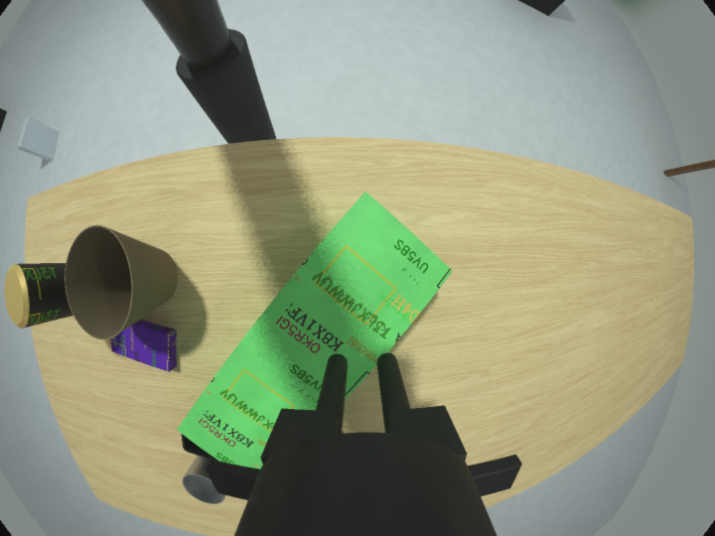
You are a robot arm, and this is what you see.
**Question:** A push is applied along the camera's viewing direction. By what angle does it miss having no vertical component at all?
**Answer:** 82°

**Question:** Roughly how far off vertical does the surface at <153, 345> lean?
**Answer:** 90°

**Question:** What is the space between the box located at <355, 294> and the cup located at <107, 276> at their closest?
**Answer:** 3.0 in

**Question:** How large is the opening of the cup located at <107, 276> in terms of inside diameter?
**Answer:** 3.3 in

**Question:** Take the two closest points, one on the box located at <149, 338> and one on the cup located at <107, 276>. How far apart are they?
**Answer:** 0.7 in

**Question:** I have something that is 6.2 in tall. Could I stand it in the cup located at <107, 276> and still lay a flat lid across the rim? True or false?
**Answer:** False

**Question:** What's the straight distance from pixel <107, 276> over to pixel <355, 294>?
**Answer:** 9.4 in

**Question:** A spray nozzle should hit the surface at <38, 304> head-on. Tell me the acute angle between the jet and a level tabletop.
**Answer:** 0°

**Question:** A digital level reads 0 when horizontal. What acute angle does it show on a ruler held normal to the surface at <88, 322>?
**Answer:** 8°

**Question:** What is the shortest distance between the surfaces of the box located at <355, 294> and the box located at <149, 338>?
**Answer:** 1.7 in

